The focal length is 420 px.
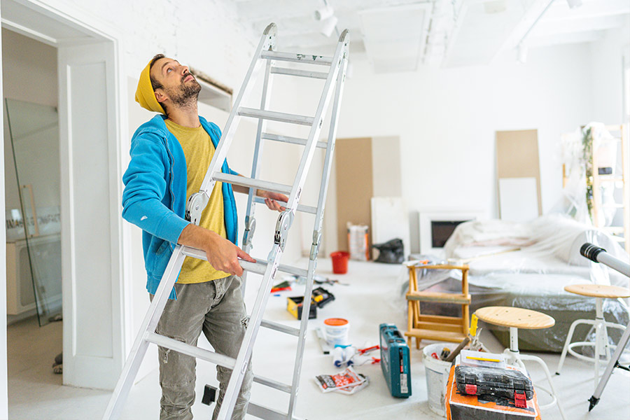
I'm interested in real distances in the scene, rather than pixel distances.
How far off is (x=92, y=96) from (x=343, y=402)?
240 centimetres

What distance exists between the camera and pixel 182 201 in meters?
1.49

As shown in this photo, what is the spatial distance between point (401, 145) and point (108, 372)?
5.63m

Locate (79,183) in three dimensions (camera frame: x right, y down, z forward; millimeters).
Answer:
(-1490, -171, 2674)

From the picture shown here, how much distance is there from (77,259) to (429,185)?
5.57 meters

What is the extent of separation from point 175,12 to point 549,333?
3.73 m

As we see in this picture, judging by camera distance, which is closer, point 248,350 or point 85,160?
point 248,350

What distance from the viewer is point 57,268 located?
4172mm

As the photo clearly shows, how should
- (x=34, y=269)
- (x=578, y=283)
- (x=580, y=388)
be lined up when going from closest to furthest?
(x=580, y=388), (x=578, y=283), (x=34, y=269)

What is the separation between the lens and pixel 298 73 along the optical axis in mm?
1747

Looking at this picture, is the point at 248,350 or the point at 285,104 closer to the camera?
the point at 248,350

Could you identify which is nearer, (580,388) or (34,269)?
(580,388)

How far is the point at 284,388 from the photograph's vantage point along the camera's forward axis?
1808 mm

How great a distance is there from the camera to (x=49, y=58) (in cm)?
432

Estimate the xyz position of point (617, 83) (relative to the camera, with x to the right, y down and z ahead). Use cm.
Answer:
(412, -172, 576)

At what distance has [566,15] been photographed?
5.19m

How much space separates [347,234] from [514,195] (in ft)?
8.92

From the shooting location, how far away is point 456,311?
11.4 ft

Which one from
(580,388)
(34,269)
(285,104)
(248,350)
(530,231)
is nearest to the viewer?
(248,350)

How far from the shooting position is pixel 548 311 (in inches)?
117

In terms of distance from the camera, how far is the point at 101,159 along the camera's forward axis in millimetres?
2637

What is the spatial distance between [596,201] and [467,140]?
2.52 meters

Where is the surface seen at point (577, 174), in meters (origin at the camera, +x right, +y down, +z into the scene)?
(3.10, -0.42, 4.98)
